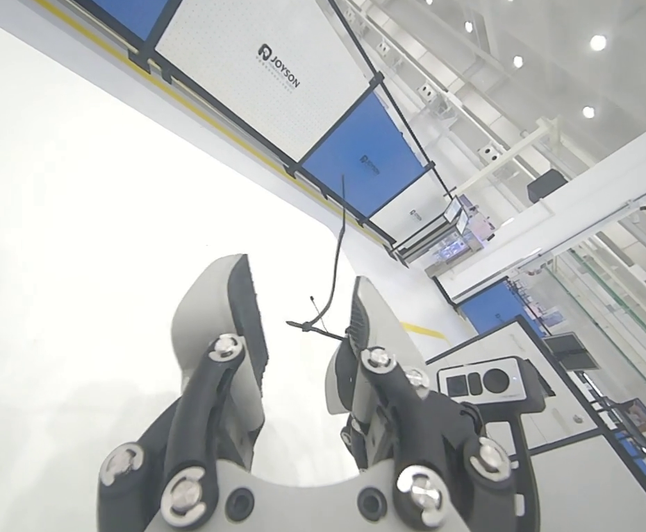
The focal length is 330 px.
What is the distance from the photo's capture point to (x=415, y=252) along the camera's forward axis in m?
3.692

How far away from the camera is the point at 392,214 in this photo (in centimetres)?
334.1

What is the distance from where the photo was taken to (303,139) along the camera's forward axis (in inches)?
95.57

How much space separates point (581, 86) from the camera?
404.0cm

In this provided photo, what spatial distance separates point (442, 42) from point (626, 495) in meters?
6.360

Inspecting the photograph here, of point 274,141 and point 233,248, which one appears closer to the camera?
point 233,248

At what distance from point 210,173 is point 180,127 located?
1567 millimetres

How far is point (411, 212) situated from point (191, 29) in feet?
8.079

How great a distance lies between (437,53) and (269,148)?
452.5cm

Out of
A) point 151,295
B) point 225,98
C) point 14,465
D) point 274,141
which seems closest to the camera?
point 14,465

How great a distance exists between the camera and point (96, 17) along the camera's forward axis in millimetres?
1618

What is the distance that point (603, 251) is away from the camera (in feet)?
14.080

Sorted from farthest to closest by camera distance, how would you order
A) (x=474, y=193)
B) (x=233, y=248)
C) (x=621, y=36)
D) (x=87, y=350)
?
(x=474, y=193) > (x=621, y=36) > (x=233, y=248) > (x=87, y=350)

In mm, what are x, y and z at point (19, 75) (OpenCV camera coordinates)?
(-301, -189, 294)

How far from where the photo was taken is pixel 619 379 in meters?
3.730

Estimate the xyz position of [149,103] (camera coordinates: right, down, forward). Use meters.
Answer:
(-0.930, -0.868, 1.655)

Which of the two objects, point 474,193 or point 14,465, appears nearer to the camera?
point 14,465

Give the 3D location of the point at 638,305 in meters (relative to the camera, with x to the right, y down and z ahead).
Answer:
(3.878, 0.485, 3.978)

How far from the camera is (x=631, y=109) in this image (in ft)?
12.059

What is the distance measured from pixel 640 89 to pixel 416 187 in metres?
2.720

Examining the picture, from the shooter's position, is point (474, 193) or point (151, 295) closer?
point (151, 295)

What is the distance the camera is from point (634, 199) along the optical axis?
118.03 inches

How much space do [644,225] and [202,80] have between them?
200.36 inches
